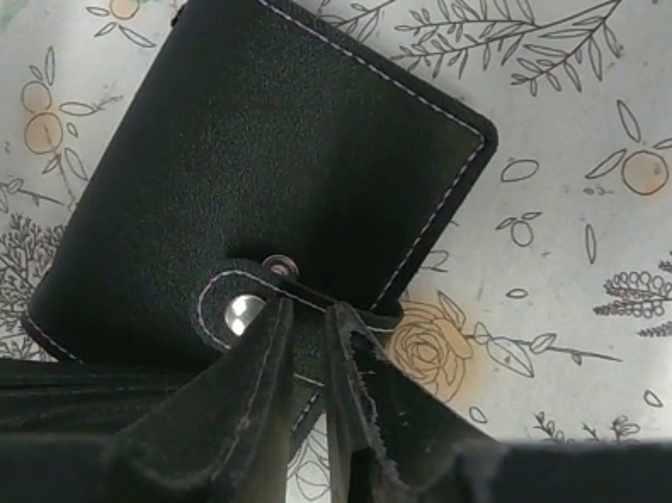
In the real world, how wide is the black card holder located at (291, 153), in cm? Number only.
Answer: 7.7
